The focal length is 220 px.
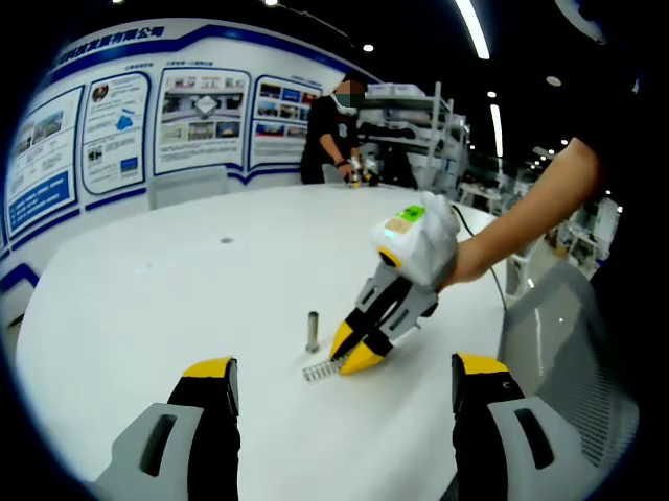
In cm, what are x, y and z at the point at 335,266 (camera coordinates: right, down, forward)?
(-1.2, 2.2, 44.8)

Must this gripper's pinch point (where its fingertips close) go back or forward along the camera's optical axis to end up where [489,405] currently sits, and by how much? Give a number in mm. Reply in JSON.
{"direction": "back", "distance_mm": 62}

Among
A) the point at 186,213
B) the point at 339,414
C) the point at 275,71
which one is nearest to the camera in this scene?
the point at 339,414

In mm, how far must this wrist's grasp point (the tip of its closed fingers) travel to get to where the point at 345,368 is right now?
120

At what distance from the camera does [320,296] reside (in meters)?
0.353

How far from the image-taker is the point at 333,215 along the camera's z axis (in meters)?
0.782

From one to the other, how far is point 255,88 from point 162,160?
1.181m

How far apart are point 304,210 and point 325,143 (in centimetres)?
80.7

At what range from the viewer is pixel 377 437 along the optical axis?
6.13 inches

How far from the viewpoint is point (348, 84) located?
121.2 cm

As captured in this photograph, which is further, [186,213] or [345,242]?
[186,213]

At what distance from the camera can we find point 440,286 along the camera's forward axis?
0.211 metres

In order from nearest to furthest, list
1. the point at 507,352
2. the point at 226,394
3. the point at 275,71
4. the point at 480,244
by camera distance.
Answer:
the point at 226,394, the point at 480,244, the point at 507,352, the point at 275,71

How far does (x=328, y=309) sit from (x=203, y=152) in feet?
6.922

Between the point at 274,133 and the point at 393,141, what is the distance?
4.434 ft

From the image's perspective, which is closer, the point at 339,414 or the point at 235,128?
the point at 339,414

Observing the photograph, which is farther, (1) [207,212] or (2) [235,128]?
(2) [235,128]

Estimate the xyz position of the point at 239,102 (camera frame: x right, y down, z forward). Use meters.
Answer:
(-1.011, -1.533, 1.662)

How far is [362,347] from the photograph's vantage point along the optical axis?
217 millimetres

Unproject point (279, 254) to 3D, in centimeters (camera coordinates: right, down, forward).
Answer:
(-13.3, -0.3, 46.9)

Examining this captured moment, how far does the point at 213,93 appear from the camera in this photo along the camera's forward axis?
1.408 metres

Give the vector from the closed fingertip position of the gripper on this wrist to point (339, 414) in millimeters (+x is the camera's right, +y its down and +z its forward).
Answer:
(-5, 99, 63)

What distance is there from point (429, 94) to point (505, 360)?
4841 millimetres

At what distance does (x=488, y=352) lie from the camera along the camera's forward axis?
0.255 metres

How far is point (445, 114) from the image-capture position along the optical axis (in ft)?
7.281

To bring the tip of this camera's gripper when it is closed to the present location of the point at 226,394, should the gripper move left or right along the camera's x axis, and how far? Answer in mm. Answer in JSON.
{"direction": "left", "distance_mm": 52}

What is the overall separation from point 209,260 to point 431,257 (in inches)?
16.62
